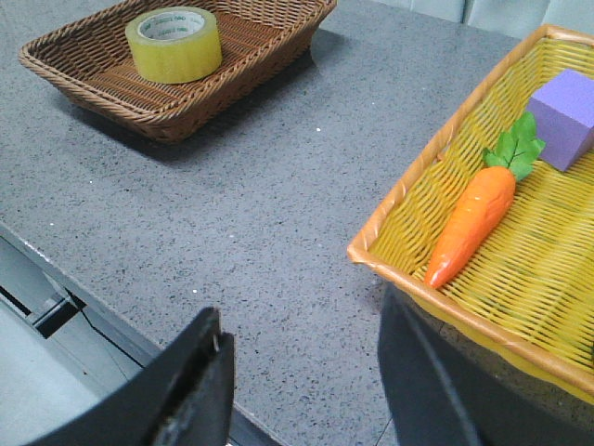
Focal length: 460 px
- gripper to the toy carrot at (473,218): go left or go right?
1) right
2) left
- 1) right
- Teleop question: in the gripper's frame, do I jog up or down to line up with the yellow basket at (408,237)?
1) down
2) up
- 1) down
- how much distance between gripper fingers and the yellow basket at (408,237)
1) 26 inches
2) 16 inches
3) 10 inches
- 3) 10 inches
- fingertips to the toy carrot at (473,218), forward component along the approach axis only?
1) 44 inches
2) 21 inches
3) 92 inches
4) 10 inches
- 4) 10 inches
